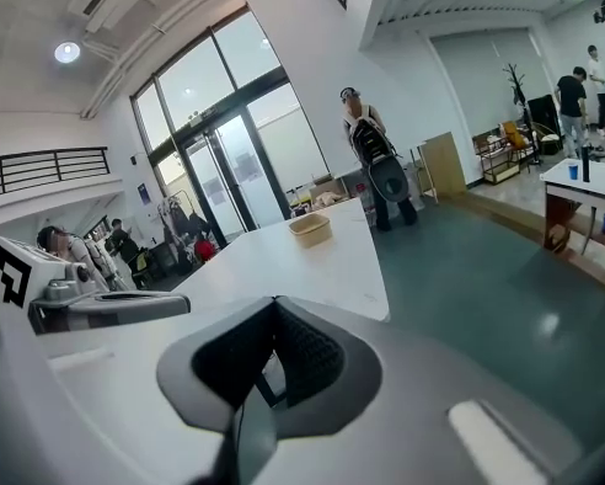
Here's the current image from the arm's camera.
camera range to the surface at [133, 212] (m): 3.49
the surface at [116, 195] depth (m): 3.32
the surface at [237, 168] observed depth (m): 3.11
